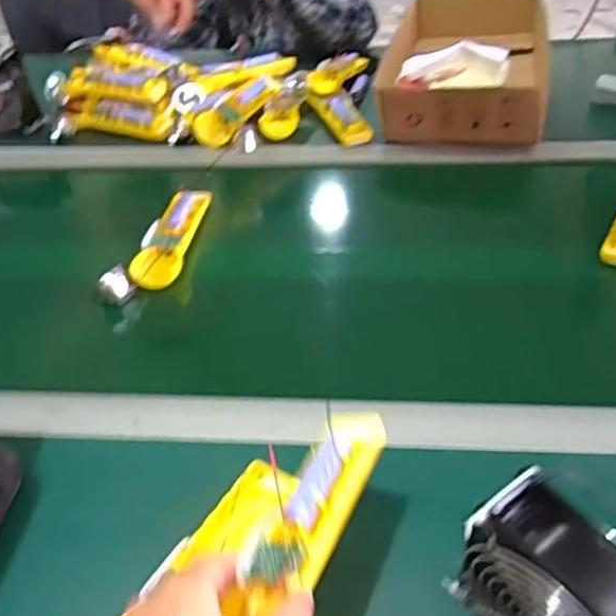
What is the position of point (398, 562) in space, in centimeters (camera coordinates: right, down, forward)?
(6.2, 17.5, 43.7)

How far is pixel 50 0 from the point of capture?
1.32 m

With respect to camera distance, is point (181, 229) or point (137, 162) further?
point (137, 162)

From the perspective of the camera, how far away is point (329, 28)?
102.1 centimetres

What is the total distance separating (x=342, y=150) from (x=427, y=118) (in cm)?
12.2

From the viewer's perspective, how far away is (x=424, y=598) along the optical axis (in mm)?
420

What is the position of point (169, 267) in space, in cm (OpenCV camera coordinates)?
(-14.7, -4.4, 67.8)

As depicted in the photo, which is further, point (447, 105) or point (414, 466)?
point (447, 105)

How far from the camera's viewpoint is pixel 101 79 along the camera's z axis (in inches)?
36.82

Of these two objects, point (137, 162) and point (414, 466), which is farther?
point (137, 162)

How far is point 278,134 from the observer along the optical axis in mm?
881

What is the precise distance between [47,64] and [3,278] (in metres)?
0.45

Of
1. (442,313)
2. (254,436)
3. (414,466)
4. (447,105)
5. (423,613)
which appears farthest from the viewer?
(442,313)

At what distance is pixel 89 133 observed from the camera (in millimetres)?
919

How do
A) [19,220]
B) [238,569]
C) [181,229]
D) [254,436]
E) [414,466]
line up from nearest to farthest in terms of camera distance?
[238,569] → [414,466] → [254,436] → [181,229] → [19,220]

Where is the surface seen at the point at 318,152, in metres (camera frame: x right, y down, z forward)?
(0.014, -0.213, 0.866)

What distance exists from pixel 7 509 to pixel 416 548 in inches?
12.06

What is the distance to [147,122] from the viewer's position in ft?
2.98

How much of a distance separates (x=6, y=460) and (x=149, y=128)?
550 millimetres

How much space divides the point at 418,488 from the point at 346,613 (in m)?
0.10

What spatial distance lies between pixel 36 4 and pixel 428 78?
0.94 meters

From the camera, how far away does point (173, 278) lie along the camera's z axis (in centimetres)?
67.6

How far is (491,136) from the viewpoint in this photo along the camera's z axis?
812 millimetres
